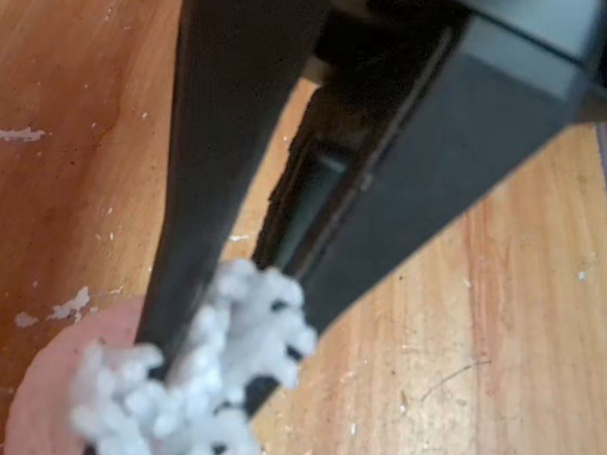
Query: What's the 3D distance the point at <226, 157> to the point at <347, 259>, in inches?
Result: 1.1
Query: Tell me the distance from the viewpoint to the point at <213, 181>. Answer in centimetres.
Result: 9.1
